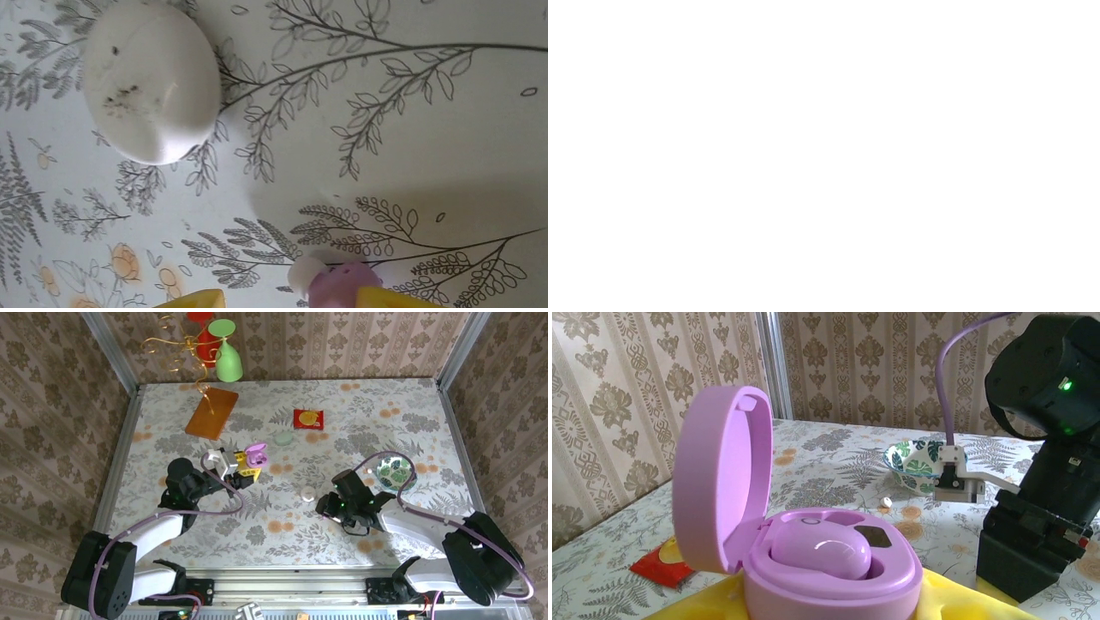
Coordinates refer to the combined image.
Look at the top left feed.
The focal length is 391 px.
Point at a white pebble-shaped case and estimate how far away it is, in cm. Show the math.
Pixel: (153, 79)
Edges: (152, 1), (152, 164)
Apparent size = 164 - 1 = 163 px
True size ~ 4.7 cm
Depth = focal length * true size / apparent size = 391 * 4.7 / 163 = 11.3 cm
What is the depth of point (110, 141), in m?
0.123
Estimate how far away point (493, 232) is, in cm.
8.9
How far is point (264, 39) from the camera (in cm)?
10.9
